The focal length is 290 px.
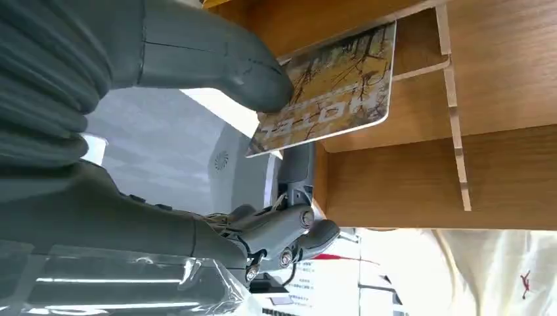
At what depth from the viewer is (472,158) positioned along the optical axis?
18.3cm

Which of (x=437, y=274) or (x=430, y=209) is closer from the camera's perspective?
(x=430, y=209)

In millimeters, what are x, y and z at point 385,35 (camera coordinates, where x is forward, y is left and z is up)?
(110, -41, 48)

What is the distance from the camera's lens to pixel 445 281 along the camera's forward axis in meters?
0.48

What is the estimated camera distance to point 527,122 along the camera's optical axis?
0.558ft

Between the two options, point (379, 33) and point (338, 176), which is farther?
point (338, 176)

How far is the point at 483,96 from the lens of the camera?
0.17 meters

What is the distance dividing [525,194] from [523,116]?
0.05m

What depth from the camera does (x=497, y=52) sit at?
0.476 ft

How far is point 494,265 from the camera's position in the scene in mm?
498

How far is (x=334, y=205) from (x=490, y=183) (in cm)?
10.2

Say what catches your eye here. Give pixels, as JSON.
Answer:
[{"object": "shiny yellow card", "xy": [332, 99]}]

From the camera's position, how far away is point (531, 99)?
15.9 centimetres

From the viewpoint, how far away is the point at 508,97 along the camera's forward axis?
0.531ft

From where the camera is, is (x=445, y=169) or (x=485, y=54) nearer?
(x=485, y=54)

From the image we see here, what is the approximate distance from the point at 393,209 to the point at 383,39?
0.13m

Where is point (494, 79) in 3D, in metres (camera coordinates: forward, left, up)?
(0.156, -0.120, 0.044)

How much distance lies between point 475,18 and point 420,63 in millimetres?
50
